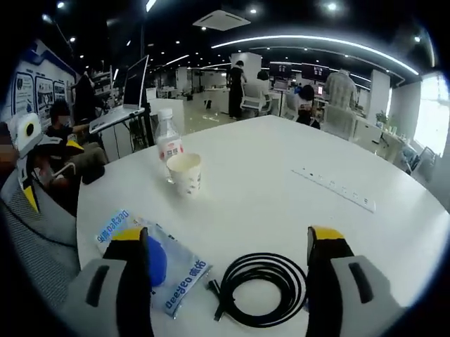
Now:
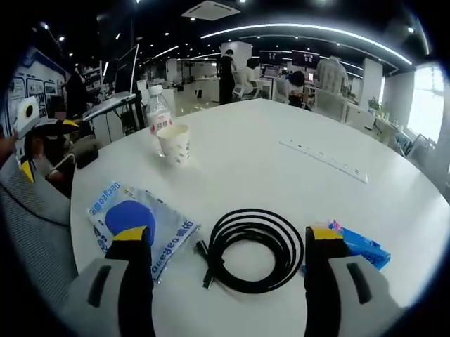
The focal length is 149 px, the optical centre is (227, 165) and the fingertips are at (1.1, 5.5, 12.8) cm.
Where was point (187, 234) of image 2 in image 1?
[200, 274]
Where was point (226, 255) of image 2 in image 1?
[237, 293]
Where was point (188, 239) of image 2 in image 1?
[200, 279]
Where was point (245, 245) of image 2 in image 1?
[254, 283]
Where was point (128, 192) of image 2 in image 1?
[137, 222]
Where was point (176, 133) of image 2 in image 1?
[188, 165]
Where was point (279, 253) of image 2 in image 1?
[285, 290]
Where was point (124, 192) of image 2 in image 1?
[133, 222]
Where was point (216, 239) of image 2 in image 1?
[228, 280]
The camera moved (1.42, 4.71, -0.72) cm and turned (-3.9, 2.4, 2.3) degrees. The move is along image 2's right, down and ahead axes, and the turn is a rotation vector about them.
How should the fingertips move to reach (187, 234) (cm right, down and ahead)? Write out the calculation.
In image 1: (200, 274)
Lens distortion: too large to triangulate
Estimated depth ≈ 17.2 cm
Right of the camera ≈ -5.2 cm
Down from the camera ≈ 8.8 cm
From the fingertips = (right, down, depth) − fingertips = (-5.2, 8.8, 17.2) − (1.1, 5.5, 12.8) = (-6.3, 3.3, 4.4) cm
If I closed now, would that point be between the fingertips? no
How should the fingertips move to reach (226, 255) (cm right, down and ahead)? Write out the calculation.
In image 1: (237, 293)
Lens distortion: too large to triangulate
Estimated depth ≈ 16.5 cm
Right of the camera ≈ -0.1 cm
Down from the camera ≈ 11.6 cm
From the fingertips = (right, down, depth) − fingertips = (-0.1, 11.6, 16.5) − (1.1, 5.5, 12.8) = (-1.2, 6.1, 3.7) cm
If I closed now, would that point be between the fingertips? no
